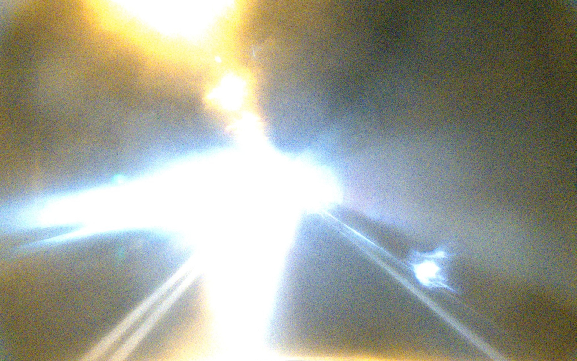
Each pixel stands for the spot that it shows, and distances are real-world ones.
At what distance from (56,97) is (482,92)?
11.5 metres

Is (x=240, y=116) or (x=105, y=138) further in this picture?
(x=240, y=116)

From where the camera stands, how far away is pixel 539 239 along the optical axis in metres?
6.69

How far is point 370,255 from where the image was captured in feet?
33.9

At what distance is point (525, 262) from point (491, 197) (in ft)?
5.47

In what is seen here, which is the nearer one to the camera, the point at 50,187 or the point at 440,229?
the point at 440,229

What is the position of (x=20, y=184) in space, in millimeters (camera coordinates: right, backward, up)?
(-7115, -12661, -178)

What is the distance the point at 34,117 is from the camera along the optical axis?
1313 centimetres

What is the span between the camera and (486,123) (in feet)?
28.4

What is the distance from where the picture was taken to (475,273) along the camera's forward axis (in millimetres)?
7532

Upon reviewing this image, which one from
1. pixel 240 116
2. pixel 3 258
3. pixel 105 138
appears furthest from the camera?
pixel 240 116

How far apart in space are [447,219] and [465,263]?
97.4 inches

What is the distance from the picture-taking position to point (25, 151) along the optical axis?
12847 millimetres

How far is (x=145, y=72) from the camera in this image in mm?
16167

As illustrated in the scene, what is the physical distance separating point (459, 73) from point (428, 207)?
3.45 metres

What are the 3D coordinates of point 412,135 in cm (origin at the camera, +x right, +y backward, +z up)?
(330, -1339, 111)

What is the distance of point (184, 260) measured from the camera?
837cm

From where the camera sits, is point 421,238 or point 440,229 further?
point 421,238

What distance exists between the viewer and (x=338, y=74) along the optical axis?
17055mm

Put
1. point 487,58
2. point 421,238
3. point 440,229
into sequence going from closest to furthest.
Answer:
point 487,58, point 440,229, point 421,238

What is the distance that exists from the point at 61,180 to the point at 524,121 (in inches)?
525

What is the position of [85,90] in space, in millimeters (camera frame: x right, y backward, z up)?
(-6736, -15704, 2682)

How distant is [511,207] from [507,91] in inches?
69.6
